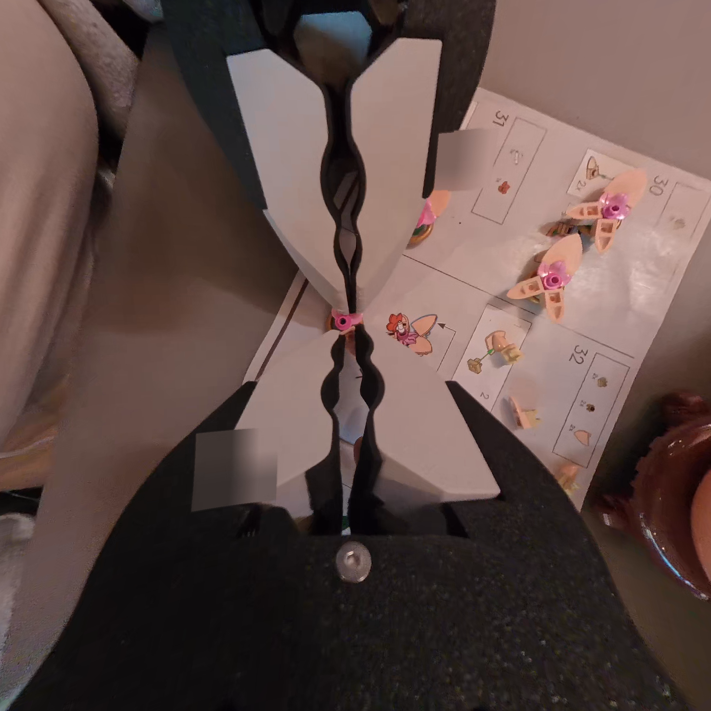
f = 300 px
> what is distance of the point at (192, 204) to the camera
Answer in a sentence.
Its depth is about 166 mm.
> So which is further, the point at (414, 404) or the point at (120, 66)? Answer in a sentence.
The more distant is the point at (120, 66).
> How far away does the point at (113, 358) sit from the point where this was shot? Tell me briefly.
164 mm.
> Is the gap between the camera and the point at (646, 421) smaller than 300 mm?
Yes.
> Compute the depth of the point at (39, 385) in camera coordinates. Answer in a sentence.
I'd estimate 163 mm.
